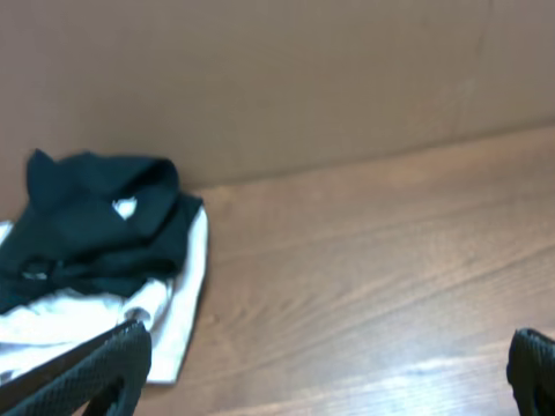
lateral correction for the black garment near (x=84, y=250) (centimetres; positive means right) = -26.9
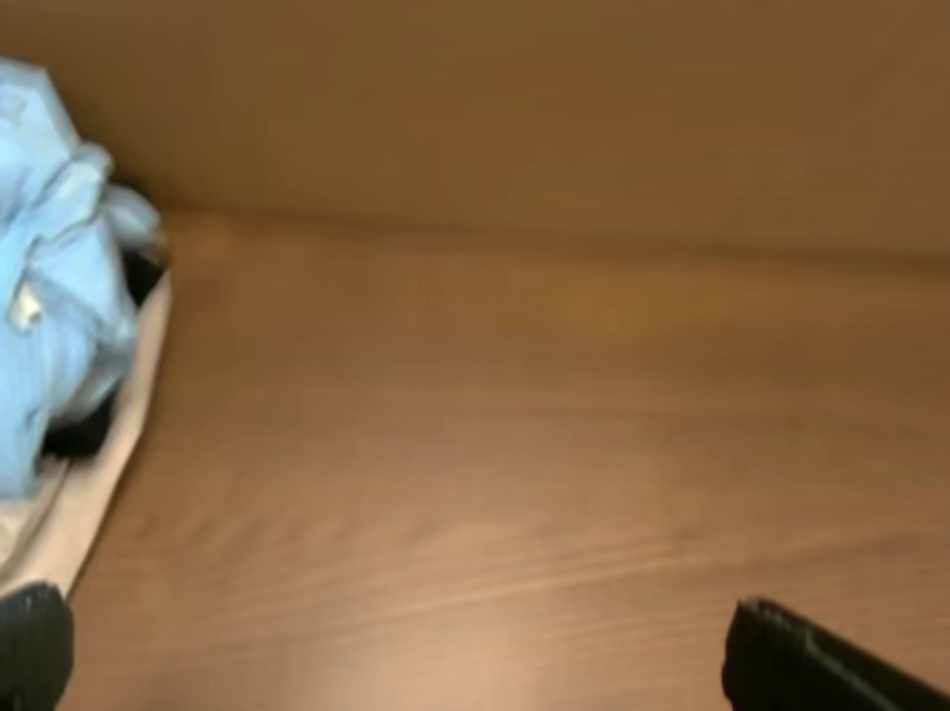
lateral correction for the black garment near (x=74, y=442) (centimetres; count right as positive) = -17.0
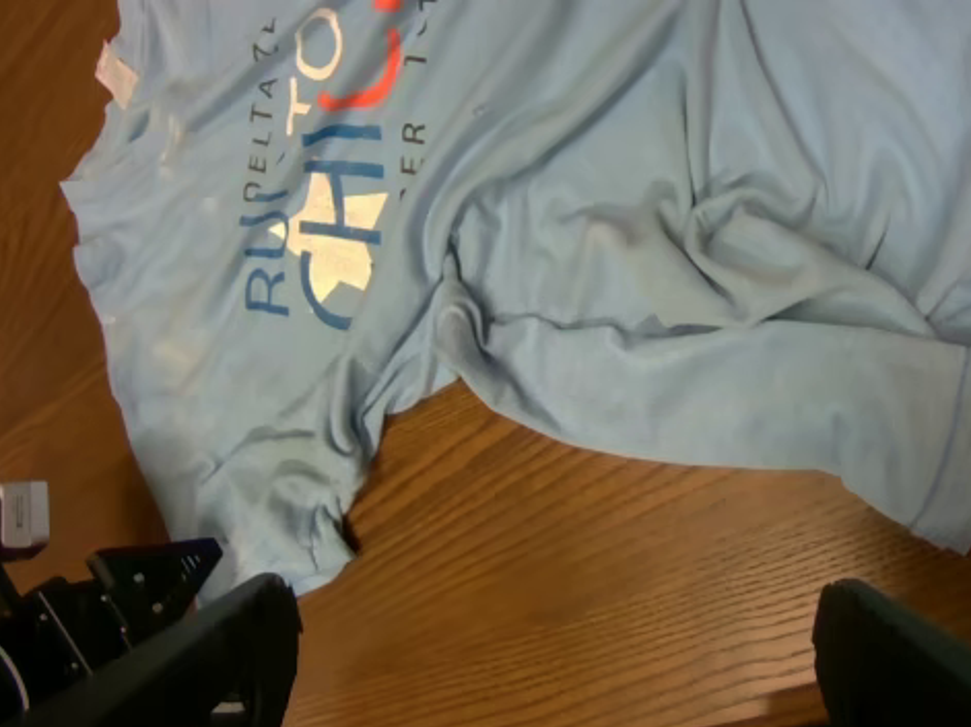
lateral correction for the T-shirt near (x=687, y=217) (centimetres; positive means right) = 5.9
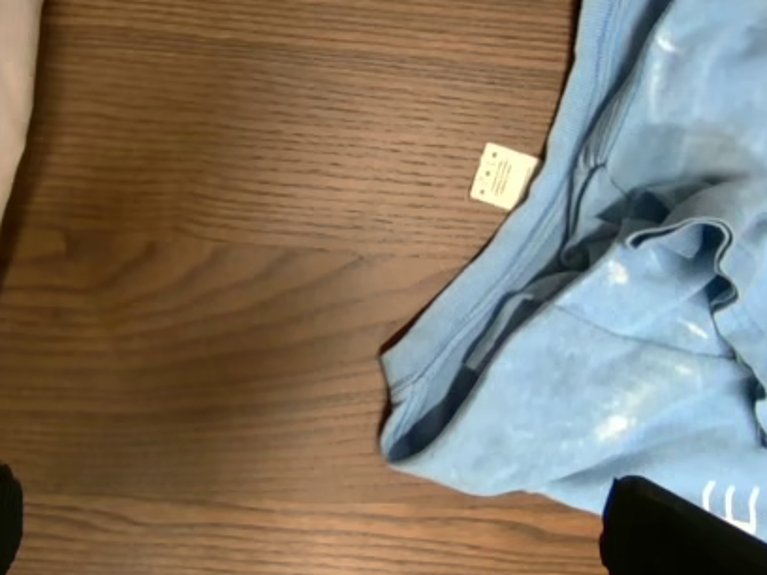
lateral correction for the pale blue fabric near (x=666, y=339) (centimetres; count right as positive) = 15.6
